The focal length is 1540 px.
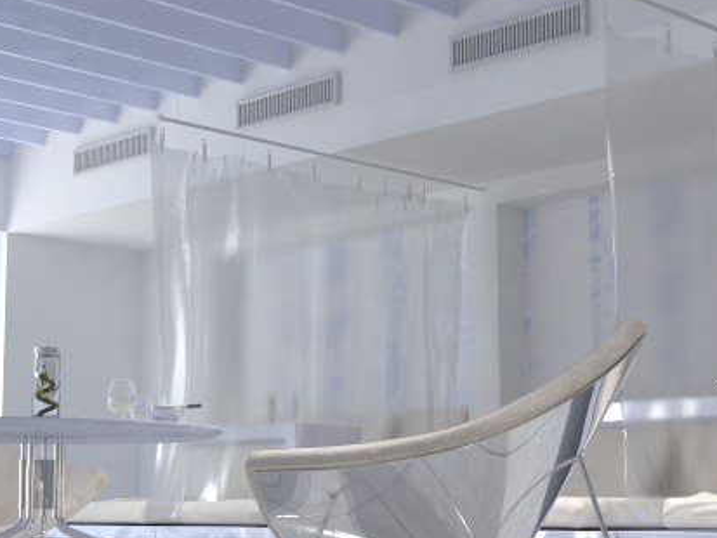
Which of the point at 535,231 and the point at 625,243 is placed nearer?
the point at 625,243

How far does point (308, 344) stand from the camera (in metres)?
6.72

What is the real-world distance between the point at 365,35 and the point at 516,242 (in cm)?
140

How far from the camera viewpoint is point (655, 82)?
494 centimetres

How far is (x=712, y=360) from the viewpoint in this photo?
4.99 metres

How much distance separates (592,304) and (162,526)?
2.51 metres

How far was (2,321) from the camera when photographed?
8.95m

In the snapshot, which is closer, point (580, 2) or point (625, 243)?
point (625, 243)

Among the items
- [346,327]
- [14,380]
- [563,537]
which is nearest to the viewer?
[563,537]

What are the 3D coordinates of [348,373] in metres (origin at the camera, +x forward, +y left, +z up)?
(6.94, 0.05, -0.47)

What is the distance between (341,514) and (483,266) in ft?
15.6

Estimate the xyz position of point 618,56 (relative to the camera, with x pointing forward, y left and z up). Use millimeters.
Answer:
(4808, -802, 655)

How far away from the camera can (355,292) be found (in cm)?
702

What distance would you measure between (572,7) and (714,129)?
3.96 ft

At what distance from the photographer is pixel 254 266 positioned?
661 cm

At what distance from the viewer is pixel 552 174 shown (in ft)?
24.4

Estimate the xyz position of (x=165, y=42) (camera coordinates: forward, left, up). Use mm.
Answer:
(7283, 913, 1071)

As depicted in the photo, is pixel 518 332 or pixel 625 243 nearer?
pixel 625 243

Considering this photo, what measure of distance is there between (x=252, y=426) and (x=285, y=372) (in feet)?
0.99

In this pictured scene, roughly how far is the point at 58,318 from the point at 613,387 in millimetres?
6436

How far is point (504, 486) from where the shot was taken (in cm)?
300

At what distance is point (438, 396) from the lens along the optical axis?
24.3 feet

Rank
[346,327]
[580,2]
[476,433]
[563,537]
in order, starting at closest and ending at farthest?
[476,433]
[563,537]
[580,2]
[346,327]
